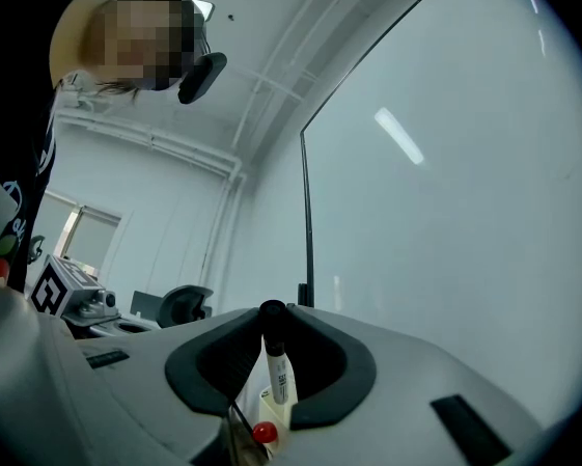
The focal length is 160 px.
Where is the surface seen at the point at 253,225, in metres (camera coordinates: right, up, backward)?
(-0.459, 0.089, -1.883)

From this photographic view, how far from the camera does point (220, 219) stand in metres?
1.842

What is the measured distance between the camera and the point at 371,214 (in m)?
0.224

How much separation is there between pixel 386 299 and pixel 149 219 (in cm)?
210.0

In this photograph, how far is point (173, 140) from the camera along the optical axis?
4.941 feet

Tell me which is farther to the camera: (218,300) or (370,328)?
(218,300)

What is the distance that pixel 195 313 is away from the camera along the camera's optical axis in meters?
0.482

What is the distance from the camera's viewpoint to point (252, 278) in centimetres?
142.2

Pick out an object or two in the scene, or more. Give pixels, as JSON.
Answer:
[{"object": "marker", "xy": [278, 371]}, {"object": "red magnet", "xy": [266, 434]}]

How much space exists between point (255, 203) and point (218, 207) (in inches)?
20.09

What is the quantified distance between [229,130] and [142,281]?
247.1 centimetres

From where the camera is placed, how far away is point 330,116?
1.265 feet

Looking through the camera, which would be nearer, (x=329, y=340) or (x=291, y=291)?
(x=329, y=340)

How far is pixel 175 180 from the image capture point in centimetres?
169.0

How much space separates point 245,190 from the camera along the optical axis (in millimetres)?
2245

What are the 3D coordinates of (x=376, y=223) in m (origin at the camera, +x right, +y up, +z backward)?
(0.124, 0.013, -0.215)

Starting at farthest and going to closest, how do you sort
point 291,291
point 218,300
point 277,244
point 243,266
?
point 243,266
point 218,300
point 277,244
point 291,291

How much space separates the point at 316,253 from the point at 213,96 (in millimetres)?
2663
